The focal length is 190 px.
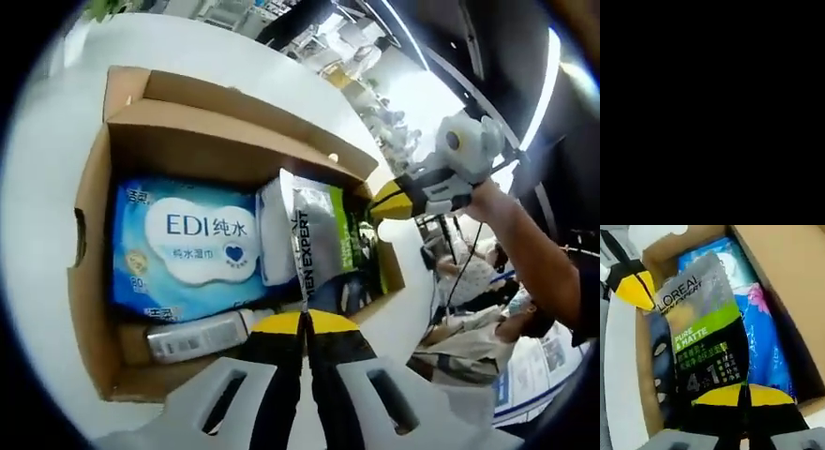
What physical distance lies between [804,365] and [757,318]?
5.9 centimetres

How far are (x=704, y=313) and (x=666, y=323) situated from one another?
56mm

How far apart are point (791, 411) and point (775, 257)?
155 mm

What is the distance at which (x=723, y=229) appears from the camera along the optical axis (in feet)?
0.885

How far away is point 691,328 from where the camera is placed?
0.583 ft

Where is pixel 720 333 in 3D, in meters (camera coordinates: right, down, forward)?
(0.006, -0.003, 0.157)

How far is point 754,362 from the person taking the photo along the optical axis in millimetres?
155

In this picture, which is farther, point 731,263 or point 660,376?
point 731,263

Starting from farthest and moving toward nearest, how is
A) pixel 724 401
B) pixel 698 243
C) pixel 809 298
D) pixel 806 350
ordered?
pixel 698 243
pixel 809 298
pixel 806 350
pixel 724 401

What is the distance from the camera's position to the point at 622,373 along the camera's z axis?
318 mm

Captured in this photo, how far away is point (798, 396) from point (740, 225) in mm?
211

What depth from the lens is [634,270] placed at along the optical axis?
0.205m

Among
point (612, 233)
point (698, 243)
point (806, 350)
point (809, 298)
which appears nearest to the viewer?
point (806, 350)

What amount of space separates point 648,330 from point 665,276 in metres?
0.134

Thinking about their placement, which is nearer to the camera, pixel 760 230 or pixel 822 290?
pixel 822 290

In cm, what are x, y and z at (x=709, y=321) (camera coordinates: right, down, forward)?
(-0.3, -1.4, 16.6)

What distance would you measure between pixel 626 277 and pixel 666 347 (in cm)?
9.0

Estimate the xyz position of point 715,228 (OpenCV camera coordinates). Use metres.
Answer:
(0.000, -0.176, 0.266)

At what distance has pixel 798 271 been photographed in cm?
16.4

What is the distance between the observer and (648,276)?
219mm

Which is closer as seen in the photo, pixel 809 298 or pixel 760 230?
pixel 809 298

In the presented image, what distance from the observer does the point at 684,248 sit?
0.289m

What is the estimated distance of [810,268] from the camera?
0.554ft
